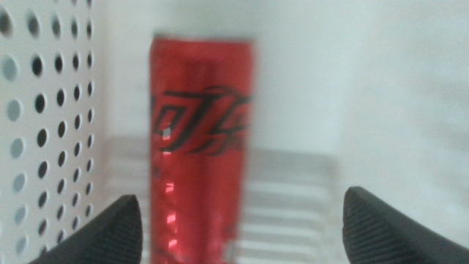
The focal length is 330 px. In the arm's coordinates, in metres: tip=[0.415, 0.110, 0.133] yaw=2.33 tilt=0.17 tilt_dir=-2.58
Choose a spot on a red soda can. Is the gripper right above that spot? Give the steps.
Red soda can: pixel (201, 147)
Where the gripper would land: (235, 145)
Gap right in the image ≈ -0.019 m
Gap up in the image ≈ 0.012 m
Image right, in the arm's axes = (cos(yaw), sin(yaw)) = (cos(2.33), sin(2.33)) = (-0.688, 0.725)
Image up, in the arm's axes = (-sin(yaw), cos(yaw)) = (-0.725, -0.688)
Move = gap right × image right + gap up × image up = -0.019 × (-0.688, 0.725) + 0.012 × (-0.725, -0.688) = (0.004, -0.022) m
New position = tip + move = (0.415, 0.110) + (0.004, -0.022) = (0.419, 0.088) m
Distance to move = √(0.004² + (-0.022)²) = 0.022 m
Lined up (within 0.02 m)? 0.022 ≥ 0.02, so no
